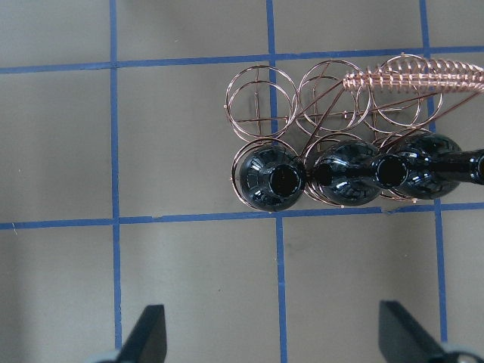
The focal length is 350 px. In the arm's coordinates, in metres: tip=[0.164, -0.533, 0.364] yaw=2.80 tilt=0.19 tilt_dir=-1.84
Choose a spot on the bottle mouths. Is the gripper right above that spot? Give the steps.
Bottle mouths: at (284, 179)
Where the gripper would land: (256, 243)
Offset right in the picture ~ 0.019 m
Offset up in the picture ~ 0.069 m
Picture right, in the arm's axes = (cos(yaw), sin(yaw)) = (cos(2.80), sin(2.80)) = (-0.942, 0.335)
Picture up, in the arm's axes = (-sin(yaw), cos(yaw)) = (-0.335, -0.942)
Move = offset right * picture right + offset up * picture up = 0.019 * (-0.942, 0.335) + 0.069 * (-0.335, -0.942) = (-0.041, -0.059) m
Target = tip + move = (0.164, -0.533) + (-0.041, -0.059) = (0.123, -0.592) m
Length of the move = sqrt((-0.041)**2 + (-0.059)**2) = 0.072 m
Lined up (within 0.02 m)? 0.072 >= 0.02, so no
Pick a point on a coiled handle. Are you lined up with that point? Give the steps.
Coiled handle: at (412, 76)
Where the gripper would land: (256, 243)
Offset right in the picture ~ 0.087 m
Offset up in the picture ~ 0.121 m
Picture right, in the arm's axes = (cos(yaw), sin(yaw)) = (cos(2.80), sin(2.80)) = (-0.942, 0.335)
Picture up, in the arm's axes = (-sin(yaw), cos(yaw)) = (-0.335, -0.942)
Move = offset right * picture right + offset up * picture up = 0.087 * (-0.942, 0.335) + 0.121 * (-0.335, -0.942) = (-0.122, -0.085) m
Target = tip + move = (0.164, -0.533) + (-0.122, -0.085) = (0.042, -0.618) m
Length of the move = sqrt((-0.122)**2 + (-0.085)**2) = 0.149 m
Lined up (within 0.02 m)? 0.149 >= 0.02, so no
